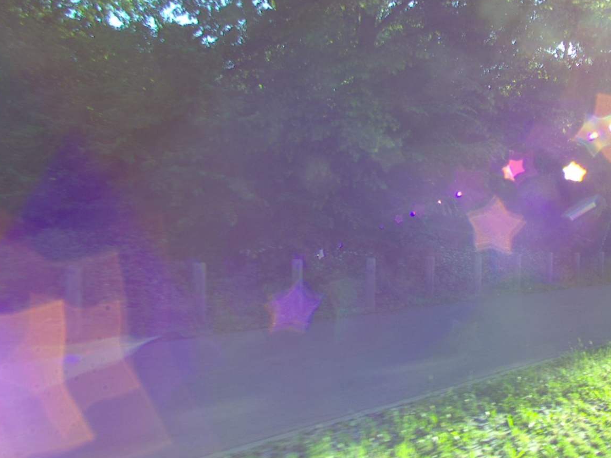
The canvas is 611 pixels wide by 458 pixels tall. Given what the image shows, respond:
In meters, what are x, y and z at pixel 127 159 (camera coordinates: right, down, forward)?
(-3.10, -1.18, 9.60)

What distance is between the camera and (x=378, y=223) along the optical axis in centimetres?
1053

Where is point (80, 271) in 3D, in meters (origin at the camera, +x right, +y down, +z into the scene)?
(-3.02, 0.56, 7.47)

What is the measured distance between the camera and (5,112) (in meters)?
13.0

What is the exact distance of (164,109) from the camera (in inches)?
350

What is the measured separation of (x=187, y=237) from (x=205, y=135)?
175cm

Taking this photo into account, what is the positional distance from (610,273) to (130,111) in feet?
47.3

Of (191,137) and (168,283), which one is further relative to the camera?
(191,137)

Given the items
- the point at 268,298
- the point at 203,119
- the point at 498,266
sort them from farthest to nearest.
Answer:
1. the point at 498,266
2. the point at 268,298
3. the point at 203,119

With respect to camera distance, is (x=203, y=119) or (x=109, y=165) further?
(x=109, y=165)

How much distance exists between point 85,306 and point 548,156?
12269 millimetres

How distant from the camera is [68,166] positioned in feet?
33.5

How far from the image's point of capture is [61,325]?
22.2ft

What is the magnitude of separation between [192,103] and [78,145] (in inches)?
109

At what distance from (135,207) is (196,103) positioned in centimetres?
220

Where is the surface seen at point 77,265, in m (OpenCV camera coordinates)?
(-3.03, 0.48, 7.38)

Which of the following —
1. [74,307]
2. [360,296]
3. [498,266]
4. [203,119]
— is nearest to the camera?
[74,307]

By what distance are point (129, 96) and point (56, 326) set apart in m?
3.86

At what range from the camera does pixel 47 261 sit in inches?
298

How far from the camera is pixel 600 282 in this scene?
45.3ft

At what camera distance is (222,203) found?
886 centimetres

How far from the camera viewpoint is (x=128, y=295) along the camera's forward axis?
7774 millimetres

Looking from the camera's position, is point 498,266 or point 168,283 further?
point 498,266
